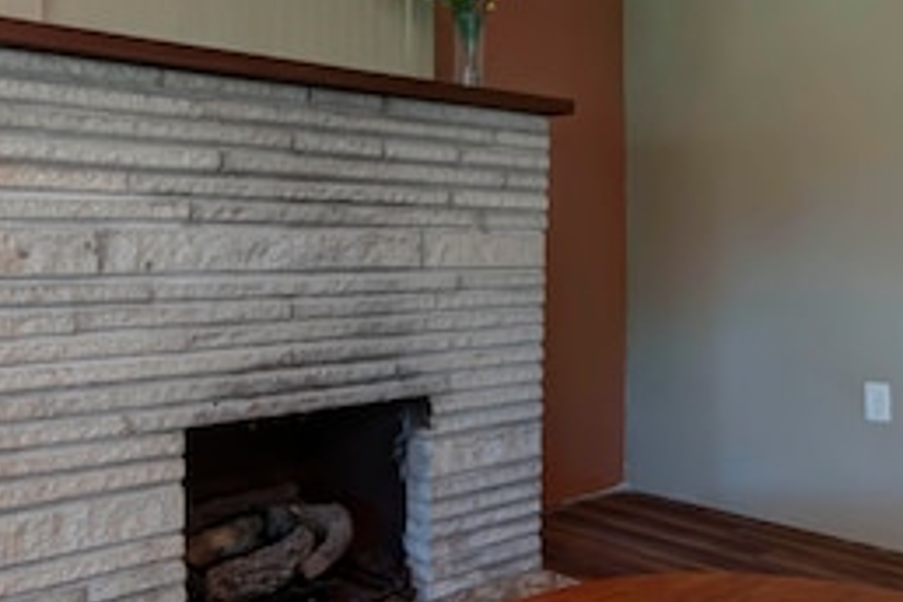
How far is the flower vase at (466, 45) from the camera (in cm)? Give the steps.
Endpoints: (468, 7), (468, 86)
Real size ≈ 23.5 cm
Size in the image = 86 - 7 = 79 px
Focal length ≈ 1000 px
Depth = focal length · real size / size in the image = 1000 · 23.5 / 79 = 297.5 cm
